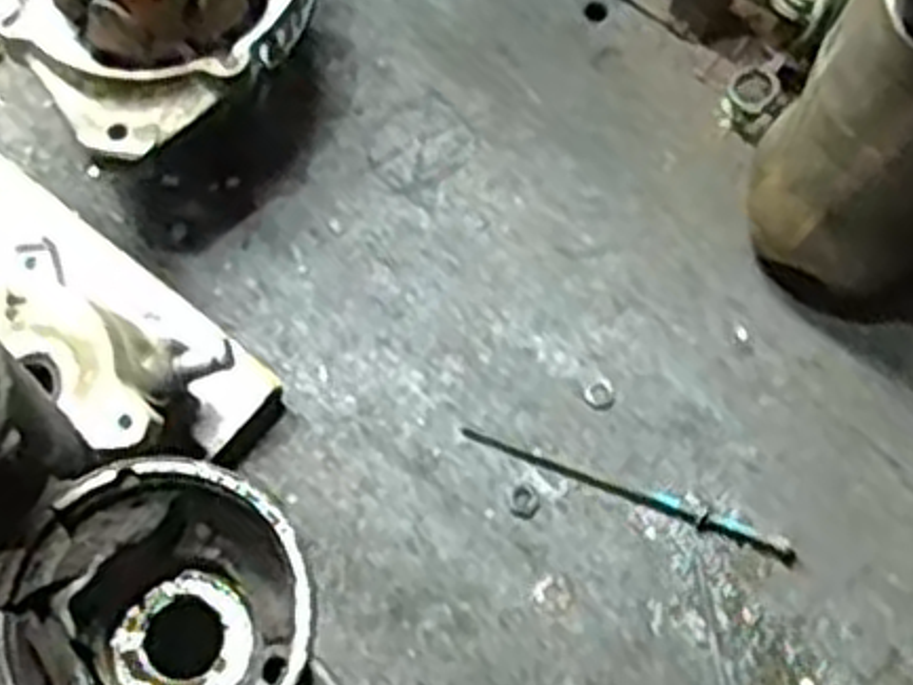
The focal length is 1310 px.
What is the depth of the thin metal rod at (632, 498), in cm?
56.2
